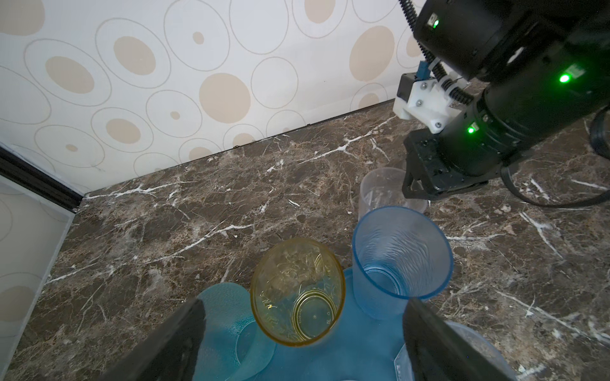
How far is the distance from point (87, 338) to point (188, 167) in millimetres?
322

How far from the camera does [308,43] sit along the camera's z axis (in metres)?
0.43

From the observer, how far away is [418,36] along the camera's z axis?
0.572 feet

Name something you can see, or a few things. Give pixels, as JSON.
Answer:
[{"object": "yellow glass", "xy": [297, 292]}]

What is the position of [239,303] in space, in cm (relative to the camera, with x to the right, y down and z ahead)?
(-6.5, 10.8, 21.9)

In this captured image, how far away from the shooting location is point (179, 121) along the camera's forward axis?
472 mm

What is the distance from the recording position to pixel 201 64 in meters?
0.41

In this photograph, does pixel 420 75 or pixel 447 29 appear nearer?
pixel 447 29

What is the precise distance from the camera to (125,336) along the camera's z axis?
1.050 ft

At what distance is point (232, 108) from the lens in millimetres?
482

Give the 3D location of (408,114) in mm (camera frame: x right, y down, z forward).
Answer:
(133, -89, 270)

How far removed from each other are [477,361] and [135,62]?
53.5 cm

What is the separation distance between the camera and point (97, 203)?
1.586 feet

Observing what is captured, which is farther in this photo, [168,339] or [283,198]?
[283,198]

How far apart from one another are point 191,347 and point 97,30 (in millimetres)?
476

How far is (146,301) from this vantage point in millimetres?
343

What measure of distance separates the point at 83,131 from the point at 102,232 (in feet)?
0.64

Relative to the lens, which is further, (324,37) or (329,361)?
(324,37)
